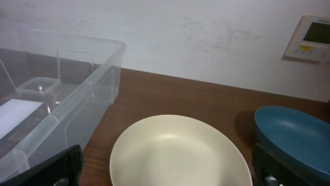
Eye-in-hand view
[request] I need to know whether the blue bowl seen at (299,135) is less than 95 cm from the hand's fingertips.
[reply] yes
